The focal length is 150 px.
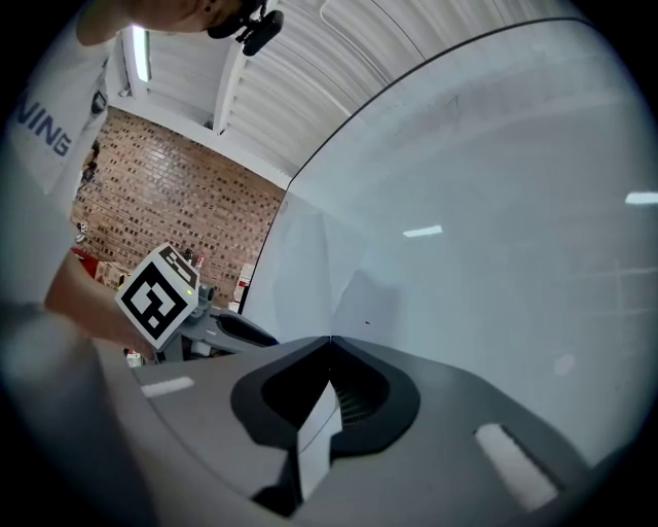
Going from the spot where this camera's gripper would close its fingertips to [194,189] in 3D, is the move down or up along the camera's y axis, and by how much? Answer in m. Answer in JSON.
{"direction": "up", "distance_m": 0.783}

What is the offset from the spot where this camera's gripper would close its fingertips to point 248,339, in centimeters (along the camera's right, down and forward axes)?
(-11.5, 6.2, 9.6)

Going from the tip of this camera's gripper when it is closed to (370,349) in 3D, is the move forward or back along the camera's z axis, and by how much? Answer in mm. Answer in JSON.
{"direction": "back", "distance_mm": 25}

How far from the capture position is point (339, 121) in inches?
43.46

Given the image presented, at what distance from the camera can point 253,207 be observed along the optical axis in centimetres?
155.6

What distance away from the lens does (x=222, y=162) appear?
1318 millimetres

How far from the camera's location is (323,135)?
4.167ft

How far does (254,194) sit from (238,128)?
2.769ft

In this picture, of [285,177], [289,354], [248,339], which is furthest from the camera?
[285,177]

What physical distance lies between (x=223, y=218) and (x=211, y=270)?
541 millimetres

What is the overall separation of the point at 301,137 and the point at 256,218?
3.237ft

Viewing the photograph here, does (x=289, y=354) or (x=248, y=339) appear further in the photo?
(x=248, y=339)

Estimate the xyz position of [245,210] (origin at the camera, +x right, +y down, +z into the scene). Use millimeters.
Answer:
(-916, -554, 1511)

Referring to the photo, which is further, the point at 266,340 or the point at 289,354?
the point at 266,340

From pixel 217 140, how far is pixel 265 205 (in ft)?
3.205

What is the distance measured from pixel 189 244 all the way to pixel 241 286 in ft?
2.228

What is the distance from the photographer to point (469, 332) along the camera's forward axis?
5.7cm

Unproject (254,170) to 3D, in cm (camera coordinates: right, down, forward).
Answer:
(-86.5, -104.5, 152.4)

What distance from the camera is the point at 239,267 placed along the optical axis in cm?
150.6

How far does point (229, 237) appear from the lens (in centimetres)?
144.2

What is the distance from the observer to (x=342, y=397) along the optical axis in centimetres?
8.0

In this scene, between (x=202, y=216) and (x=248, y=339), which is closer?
(x=248, y=339)

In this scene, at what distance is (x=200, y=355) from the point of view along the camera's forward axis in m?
0.129

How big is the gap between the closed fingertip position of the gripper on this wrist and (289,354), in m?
0.036

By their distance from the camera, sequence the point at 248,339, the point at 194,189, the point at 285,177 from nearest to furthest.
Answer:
the point at 248,339 < the point at 194,189 < the point at 285,177

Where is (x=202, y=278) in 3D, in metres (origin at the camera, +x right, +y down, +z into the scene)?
(-1.287, 0.165, 1.300)

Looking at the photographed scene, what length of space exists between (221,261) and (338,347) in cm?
172.8
